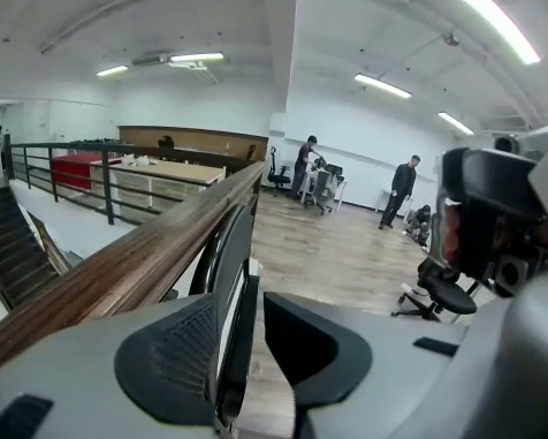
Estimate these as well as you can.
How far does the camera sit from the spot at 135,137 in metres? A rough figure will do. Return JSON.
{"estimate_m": 4.3}
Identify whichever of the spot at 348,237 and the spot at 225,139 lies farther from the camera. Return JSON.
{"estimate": "spot at 225,139"}
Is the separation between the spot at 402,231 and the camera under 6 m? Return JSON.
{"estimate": true}
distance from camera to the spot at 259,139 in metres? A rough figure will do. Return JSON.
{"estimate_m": 4.4}
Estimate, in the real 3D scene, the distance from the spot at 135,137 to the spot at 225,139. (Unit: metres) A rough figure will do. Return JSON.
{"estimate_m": 3.3}
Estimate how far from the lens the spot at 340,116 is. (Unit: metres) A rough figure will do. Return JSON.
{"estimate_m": 4.1}
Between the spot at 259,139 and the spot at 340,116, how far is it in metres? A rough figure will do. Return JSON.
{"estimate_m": 2.2}
